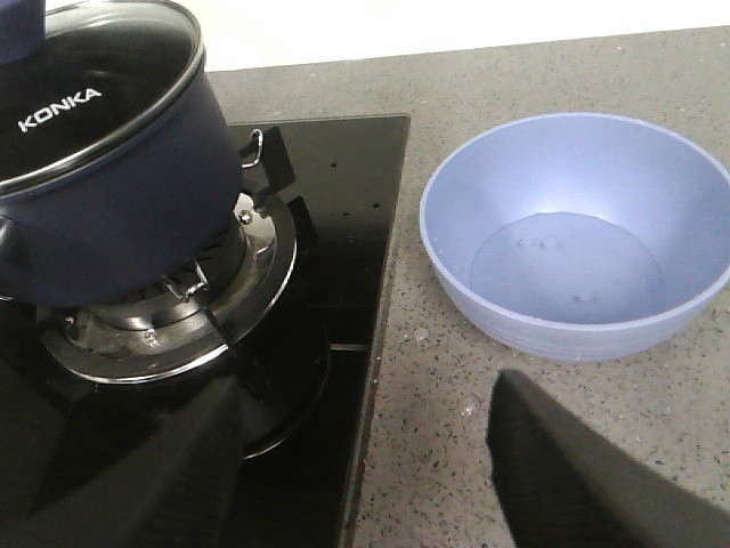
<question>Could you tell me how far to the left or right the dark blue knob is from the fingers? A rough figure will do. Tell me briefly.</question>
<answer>Approximately 6 inches to the left.</answer>
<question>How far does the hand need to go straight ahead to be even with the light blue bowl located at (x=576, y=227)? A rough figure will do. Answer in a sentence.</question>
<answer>That'd be 9 inches.</answer>
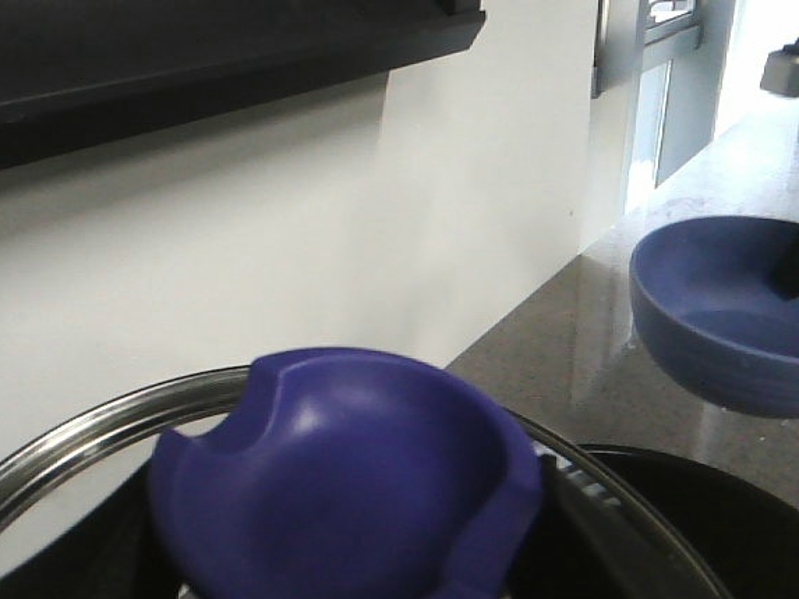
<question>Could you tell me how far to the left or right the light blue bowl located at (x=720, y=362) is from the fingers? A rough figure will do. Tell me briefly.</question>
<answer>Approximately 7 inches to the right.</answer>
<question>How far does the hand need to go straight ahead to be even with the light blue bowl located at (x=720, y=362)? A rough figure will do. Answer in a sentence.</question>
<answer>That'd be 8 inches.</answer>
